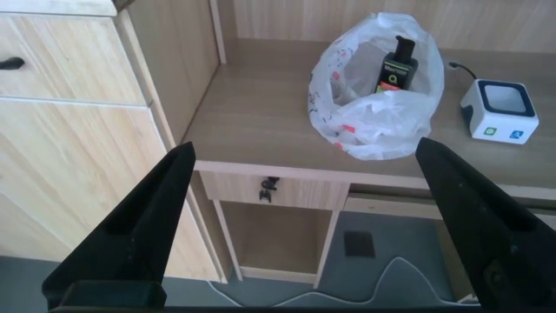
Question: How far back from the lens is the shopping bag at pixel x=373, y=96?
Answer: It's 40.6 centimeters away.

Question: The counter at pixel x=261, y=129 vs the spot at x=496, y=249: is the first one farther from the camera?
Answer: Yes.

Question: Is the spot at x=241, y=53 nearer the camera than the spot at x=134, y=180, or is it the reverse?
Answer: The spot at x=134, y=180, I think.

